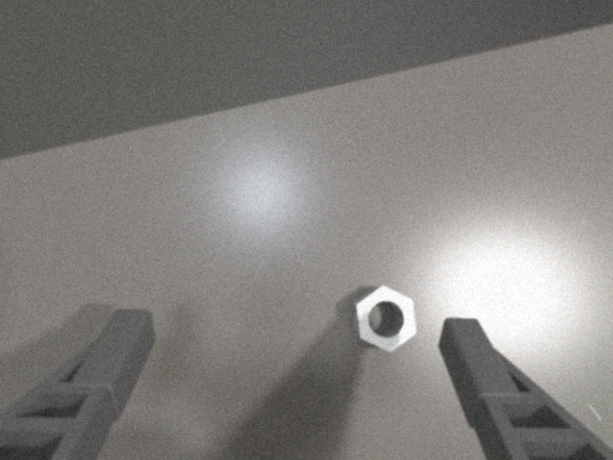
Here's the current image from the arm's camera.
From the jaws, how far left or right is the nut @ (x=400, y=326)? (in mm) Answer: Right 35 millimeters
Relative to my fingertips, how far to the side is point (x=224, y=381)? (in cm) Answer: Left 2.6 centimeters
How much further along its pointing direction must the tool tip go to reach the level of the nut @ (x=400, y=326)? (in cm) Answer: Around 2.3 centimeters
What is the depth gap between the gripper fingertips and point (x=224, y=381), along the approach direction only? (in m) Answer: Around 0.013 meters
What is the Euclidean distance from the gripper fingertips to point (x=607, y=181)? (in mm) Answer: Around 141 millimeters
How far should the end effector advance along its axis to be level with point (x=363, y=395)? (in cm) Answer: Around 1.3 centimeters
